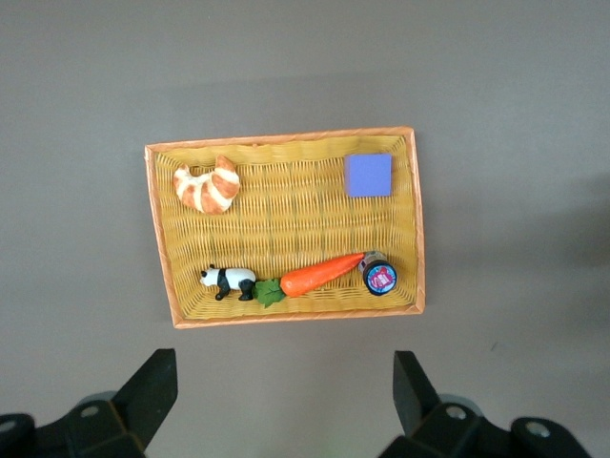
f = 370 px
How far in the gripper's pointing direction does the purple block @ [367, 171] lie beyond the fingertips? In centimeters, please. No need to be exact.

38

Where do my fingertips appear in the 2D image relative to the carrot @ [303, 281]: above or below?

below

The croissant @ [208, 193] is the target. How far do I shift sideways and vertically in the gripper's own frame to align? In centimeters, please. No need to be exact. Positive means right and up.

-14, 9

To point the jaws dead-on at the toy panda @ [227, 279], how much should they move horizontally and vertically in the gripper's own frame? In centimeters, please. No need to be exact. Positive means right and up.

-12, -5

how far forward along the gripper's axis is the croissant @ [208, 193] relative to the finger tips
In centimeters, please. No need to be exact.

40

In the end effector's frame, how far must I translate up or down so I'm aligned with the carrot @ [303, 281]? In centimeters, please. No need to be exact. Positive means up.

-5

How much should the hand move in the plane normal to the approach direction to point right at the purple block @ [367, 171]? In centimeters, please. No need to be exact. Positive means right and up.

10, 12

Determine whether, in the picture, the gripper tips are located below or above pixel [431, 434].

above

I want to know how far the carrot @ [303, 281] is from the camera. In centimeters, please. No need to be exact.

59

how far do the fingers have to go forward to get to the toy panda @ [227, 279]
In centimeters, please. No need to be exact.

43

